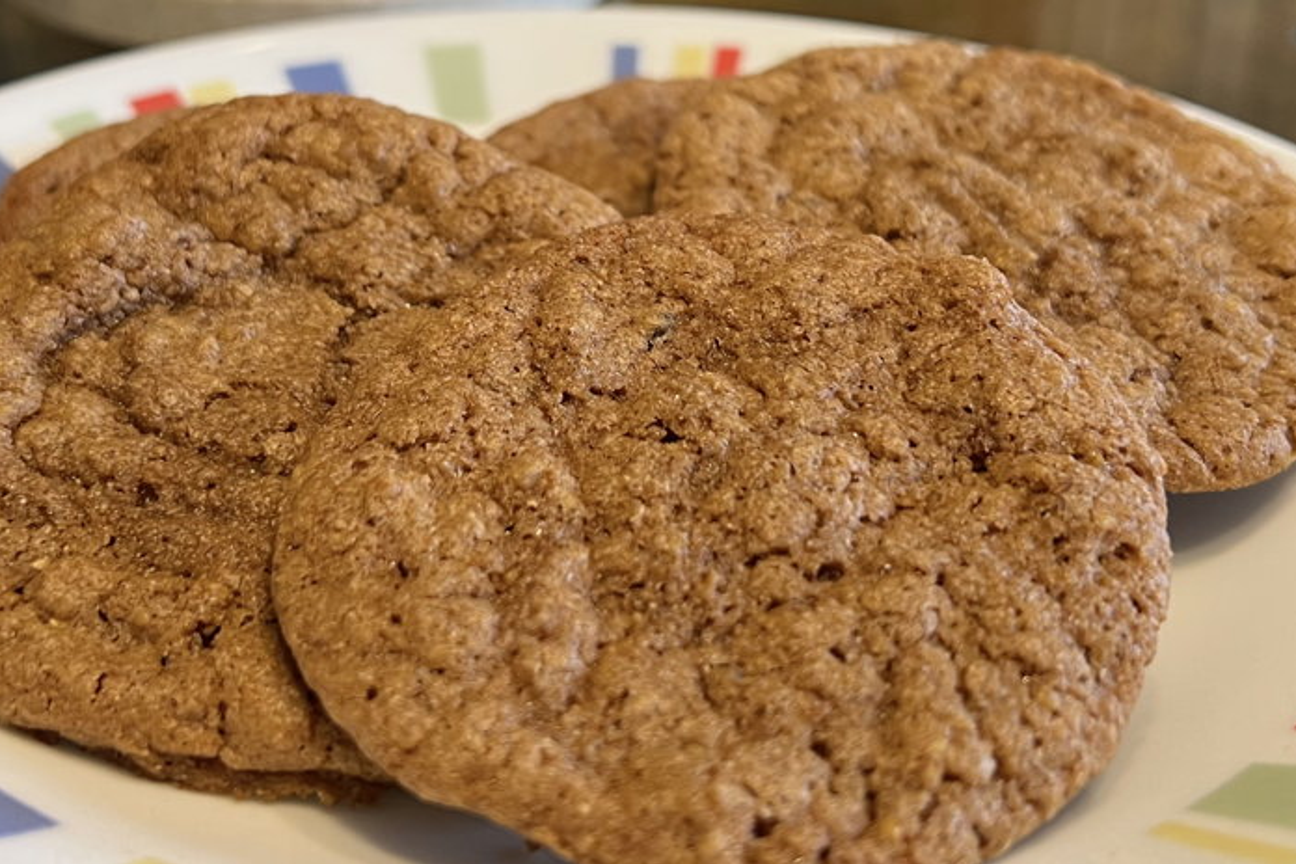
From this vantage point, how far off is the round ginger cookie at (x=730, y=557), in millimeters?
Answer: 216
